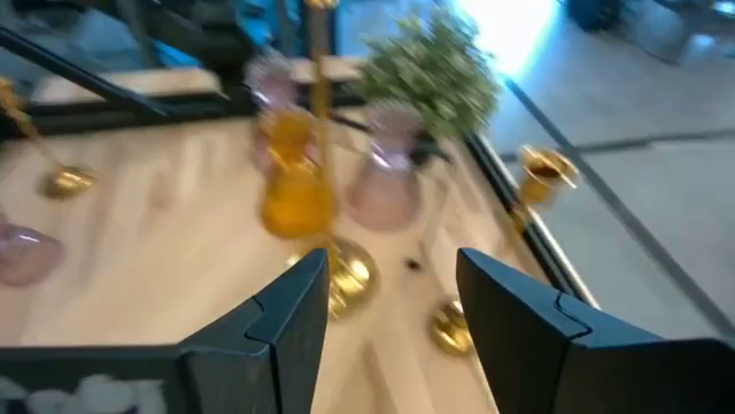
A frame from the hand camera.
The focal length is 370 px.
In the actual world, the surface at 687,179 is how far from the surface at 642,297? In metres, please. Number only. 0.854
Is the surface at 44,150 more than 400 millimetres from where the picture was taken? Yes
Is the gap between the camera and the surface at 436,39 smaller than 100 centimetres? Yes
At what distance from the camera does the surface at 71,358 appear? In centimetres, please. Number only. 3.4
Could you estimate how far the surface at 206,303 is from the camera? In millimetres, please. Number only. 401
